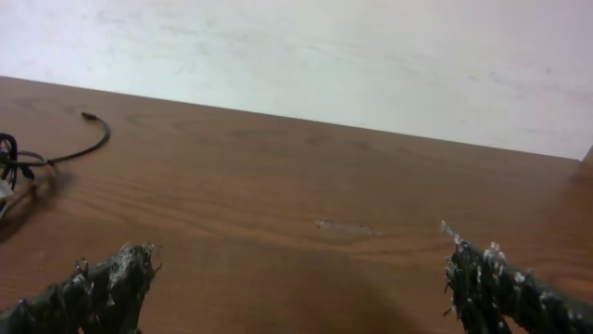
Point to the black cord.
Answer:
(69, 157)

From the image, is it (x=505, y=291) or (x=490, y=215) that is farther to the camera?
(x=490, y=215)

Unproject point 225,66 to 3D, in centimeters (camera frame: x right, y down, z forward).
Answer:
(-12.6, -18.3, 55.4)

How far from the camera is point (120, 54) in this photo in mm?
561

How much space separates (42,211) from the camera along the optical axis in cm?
32.0

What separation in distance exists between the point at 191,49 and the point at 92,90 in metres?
0.238

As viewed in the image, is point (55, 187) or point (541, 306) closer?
point (541, 306)

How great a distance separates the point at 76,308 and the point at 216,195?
31.8 centimetres

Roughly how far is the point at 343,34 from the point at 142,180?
15.30 inches

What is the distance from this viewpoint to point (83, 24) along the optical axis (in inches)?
21.26

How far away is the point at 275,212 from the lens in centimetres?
36.1

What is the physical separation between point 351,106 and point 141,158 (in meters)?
0.372

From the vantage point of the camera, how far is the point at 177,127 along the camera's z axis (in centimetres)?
51.4

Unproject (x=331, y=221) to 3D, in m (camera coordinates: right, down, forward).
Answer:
(0.045, 0.066, 0.358)

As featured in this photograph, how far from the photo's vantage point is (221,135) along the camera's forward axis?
506 millimetres

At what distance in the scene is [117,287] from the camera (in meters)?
0.075

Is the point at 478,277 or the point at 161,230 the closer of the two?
the point at 478,277

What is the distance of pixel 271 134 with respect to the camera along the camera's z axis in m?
0.529
